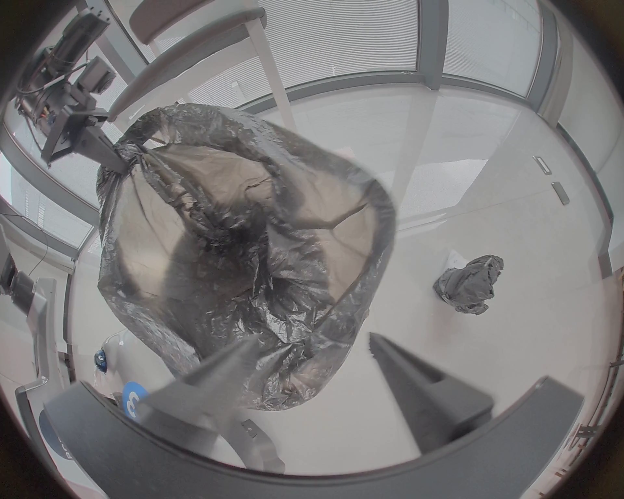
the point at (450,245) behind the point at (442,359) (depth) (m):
0.078
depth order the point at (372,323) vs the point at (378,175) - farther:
point at (378,175)
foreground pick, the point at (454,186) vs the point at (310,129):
point at (454,186)
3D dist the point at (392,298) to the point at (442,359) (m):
0.179
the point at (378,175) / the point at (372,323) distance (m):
0.405
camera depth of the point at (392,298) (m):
0.329
